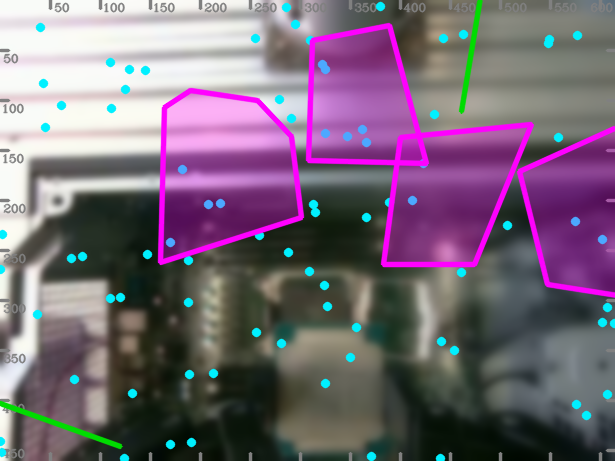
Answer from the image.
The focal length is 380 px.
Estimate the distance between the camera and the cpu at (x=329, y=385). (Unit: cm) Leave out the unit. 15.1
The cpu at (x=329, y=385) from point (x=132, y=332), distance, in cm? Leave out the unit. 22.0
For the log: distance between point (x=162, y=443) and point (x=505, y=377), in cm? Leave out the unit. 32.0
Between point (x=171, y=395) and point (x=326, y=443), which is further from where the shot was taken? point (x=171, y=395)
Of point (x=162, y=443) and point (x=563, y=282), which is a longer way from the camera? point (x=563, y=282)
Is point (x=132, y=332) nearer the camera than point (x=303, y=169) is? nope
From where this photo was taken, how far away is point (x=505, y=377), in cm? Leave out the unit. 32.7
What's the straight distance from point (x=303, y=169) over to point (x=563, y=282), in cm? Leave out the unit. 25.4
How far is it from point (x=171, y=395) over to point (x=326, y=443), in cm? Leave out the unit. 22.5
